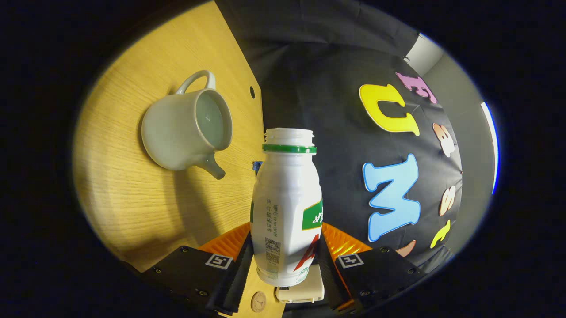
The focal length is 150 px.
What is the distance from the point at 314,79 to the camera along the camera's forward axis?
20.33 inches

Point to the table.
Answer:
(128, 208)

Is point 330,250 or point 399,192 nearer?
point 330,250

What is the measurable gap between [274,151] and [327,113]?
0.496 metres

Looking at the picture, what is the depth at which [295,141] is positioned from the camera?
0.289 ft

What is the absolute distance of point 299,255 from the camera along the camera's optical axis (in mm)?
90

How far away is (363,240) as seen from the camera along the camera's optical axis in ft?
1.312

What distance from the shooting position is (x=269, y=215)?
3.39 inches

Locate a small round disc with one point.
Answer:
(258, 301)

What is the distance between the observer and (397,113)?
448mm

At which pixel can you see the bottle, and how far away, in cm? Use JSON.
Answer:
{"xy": [287, 208], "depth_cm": 8.2}

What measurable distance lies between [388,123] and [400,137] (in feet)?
0.286

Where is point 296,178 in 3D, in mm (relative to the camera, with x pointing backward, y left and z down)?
(-87, -8, 11)

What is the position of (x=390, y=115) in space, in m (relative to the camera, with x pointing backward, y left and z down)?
(-0.451, -0.466, -0.232)

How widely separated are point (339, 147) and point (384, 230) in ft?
1.407

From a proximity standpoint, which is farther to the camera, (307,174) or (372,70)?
(372,70)

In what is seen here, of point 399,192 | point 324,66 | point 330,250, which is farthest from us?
point 324,66

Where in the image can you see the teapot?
[185,127]

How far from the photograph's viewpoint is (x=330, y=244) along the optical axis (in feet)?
0.289

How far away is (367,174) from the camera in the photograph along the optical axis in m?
0.433

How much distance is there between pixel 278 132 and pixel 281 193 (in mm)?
44
